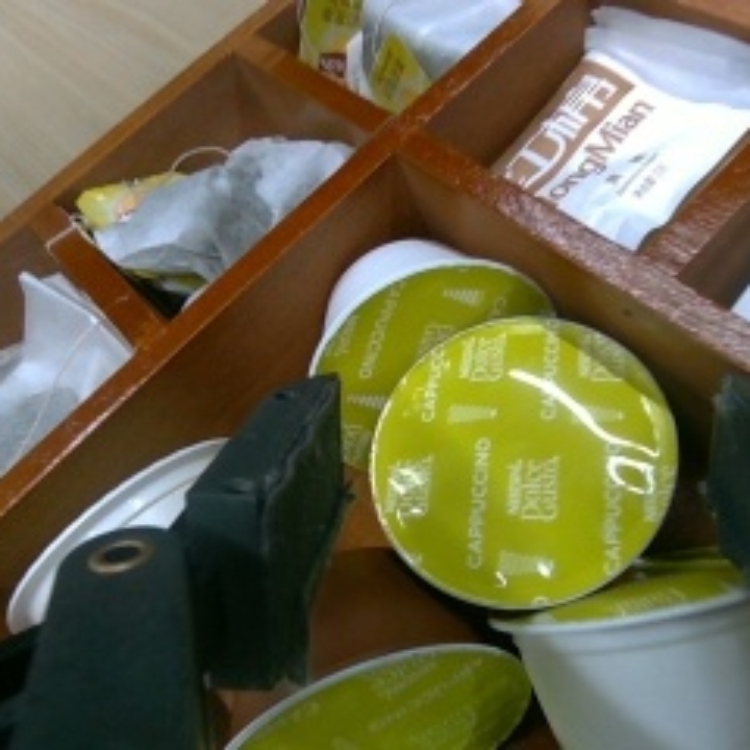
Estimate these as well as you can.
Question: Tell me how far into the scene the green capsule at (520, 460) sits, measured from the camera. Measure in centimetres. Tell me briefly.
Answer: Along the camera's viewing axis, the green capsule at (520, 460) is 11.0 centimetres out.

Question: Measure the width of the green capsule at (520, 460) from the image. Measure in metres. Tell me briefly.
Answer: The estimated width of the green capsule at (520, 460) is 0.051 metres.

